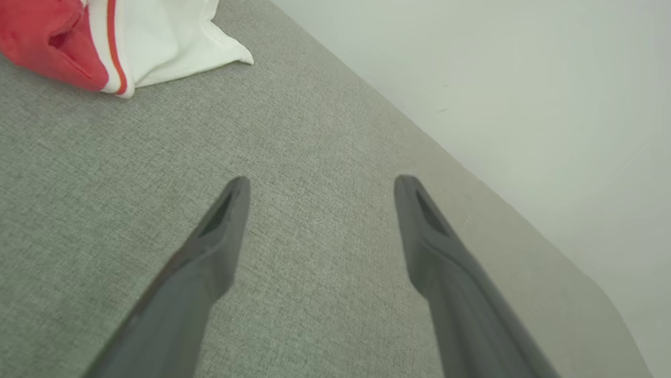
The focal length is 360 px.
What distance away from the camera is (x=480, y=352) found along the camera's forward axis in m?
0.064

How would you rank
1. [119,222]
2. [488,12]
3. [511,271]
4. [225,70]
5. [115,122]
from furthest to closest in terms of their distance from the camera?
1. [488,12]
2. [511,271]
3. [225,70]
4. [115,122]
5. [119,222]

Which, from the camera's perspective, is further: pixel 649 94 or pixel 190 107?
pixel 649 94

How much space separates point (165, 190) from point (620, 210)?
2.907ft

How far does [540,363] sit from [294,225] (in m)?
0.172

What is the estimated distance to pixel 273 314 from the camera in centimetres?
18.6

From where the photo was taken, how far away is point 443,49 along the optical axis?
599mm

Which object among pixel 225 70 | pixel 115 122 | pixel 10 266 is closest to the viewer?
pixel 10 266

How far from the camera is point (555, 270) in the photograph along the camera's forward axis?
48.2cm

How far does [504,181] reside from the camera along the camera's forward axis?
74.1 centimetres

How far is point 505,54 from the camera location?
595 millimetres

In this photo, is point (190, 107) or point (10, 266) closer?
point (10, 266)

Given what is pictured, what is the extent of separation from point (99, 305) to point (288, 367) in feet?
0.299

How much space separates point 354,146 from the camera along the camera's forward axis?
0.317 m

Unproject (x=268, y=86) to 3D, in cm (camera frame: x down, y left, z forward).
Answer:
(-8.1, 5.2, 28.3)

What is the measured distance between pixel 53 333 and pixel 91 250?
34 millimetres

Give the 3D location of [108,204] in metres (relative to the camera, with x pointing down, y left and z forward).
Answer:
(0.007, 0.104, 0.162)

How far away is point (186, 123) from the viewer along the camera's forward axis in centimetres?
21.2

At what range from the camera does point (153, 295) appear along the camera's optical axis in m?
0.069

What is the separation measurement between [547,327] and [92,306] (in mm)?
390

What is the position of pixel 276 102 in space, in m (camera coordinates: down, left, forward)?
(-0.067, 0.045, 0.277)

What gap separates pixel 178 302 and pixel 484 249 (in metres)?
0.349

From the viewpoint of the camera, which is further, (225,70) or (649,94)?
(649,94)
